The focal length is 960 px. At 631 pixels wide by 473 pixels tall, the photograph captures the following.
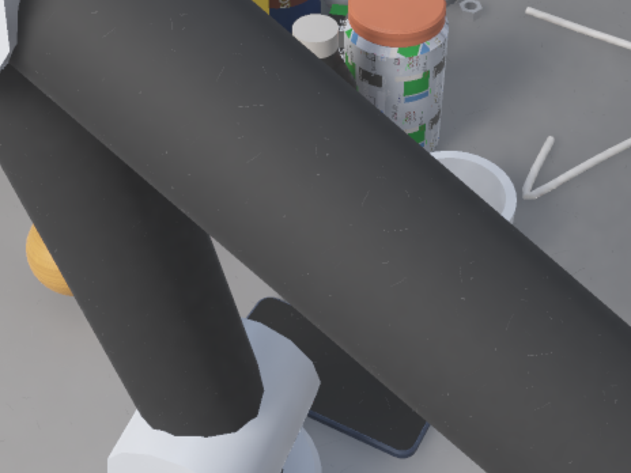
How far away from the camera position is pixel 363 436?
23.73 inches

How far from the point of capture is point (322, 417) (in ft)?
2.011

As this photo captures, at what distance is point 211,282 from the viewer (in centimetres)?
42.0

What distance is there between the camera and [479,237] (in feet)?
0.897

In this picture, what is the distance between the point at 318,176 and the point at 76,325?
1.472 feet

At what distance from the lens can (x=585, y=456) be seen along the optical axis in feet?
0.869

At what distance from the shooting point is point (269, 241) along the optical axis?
27.6 cm

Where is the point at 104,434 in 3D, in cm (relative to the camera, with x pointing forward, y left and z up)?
(61.9, 13.5, -12.7)

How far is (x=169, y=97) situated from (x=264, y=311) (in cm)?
40.8

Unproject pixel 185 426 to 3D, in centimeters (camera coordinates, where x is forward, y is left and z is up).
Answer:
(46.0, 6.2, -9.1)

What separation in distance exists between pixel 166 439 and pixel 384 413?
0.187 meters

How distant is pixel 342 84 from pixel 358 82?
0.435m

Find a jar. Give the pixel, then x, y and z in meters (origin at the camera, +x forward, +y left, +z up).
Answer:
[400, 50], at (0.683, -0.060, 0.131)

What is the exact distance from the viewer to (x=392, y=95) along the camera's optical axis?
0.709 meters

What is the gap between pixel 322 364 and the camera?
0.639 meters
